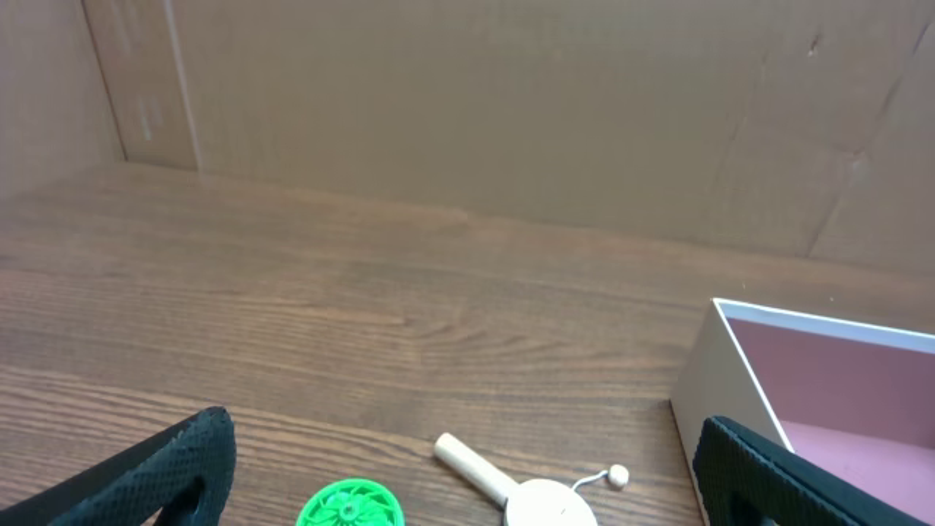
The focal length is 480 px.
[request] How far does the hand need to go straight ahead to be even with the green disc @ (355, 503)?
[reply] About 0.087 m.
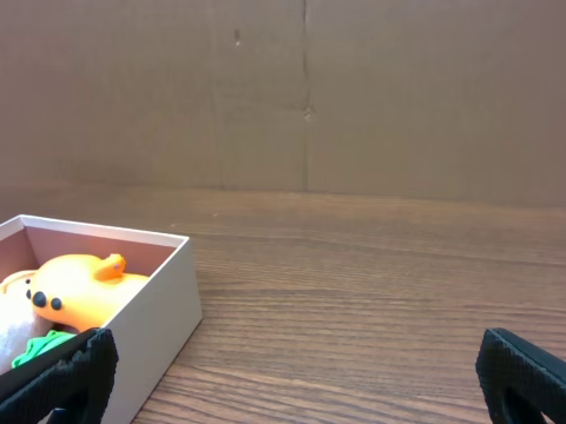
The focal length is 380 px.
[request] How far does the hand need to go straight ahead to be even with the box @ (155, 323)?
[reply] About 0.154 m.
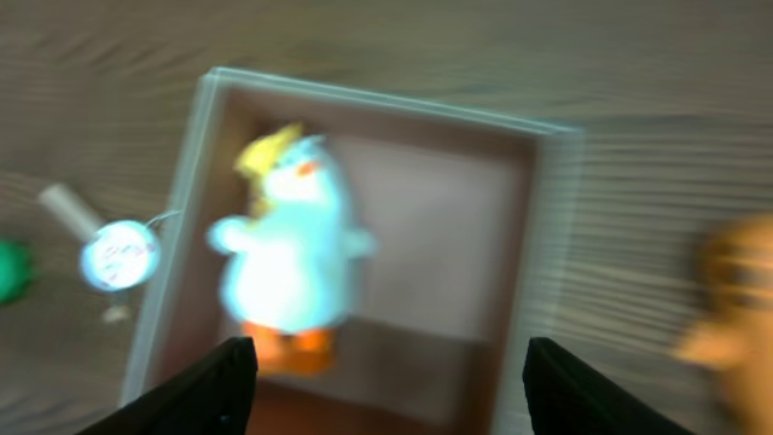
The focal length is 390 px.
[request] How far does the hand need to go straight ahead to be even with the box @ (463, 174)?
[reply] About 0.199 m.
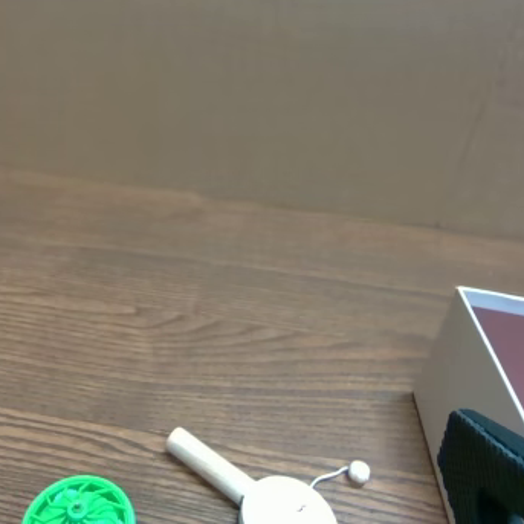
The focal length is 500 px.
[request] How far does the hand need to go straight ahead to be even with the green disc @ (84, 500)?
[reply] About 0.088 m.
